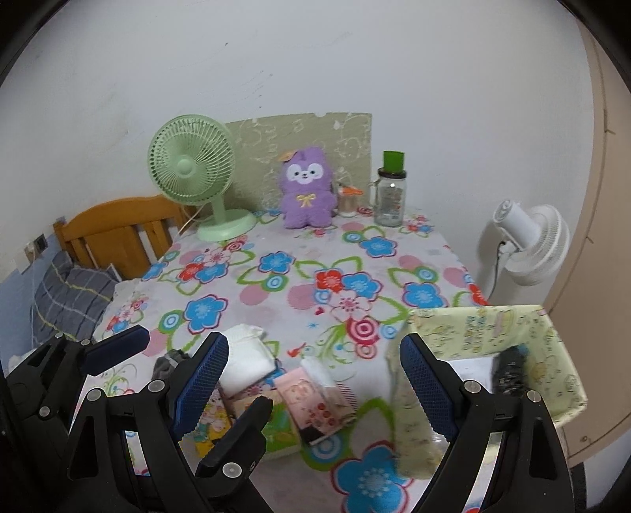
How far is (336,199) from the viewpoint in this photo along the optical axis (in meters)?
0.605

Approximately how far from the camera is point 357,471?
177 millimetres

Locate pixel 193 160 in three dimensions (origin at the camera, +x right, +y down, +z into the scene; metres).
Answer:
(-0.246, -0.227, 0.418)

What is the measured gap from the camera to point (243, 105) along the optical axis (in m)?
0.539

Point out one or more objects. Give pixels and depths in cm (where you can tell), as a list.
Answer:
- wooden chair (118, 233): 73.4 cm
- white fan (529, 241)
- green desk fan (193, 174): 43.7 cm
- small cup (347, 201): 61.7 cm
- pale yellow fabric bin (485, 350): 23.8 cm
- grey sock (170, 361): 25.3 cm

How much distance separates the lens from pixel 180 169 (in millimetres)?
421

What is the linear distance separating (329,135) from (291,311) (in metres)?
0.490

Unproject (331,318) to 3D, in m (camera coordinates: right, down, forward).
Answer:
(0.027, 0.071, 0.355)

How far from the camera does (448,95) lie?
47.6cm

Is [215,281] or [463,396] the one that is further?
[215,281]

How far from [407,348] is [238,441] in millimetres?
86

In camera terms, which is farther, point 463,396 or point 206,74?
point 206,74

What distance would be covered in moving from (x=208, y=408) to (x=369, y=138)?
2.262 feet

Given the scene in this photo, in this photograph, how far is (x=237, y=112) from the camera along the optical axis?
1.804 feet

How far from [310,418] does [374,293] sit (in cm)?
22.9

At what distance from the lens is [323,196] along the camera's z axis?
1.893 ft

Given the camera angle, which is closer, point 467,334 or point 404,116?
point 467,334

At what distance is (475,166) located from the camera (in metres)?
0.591
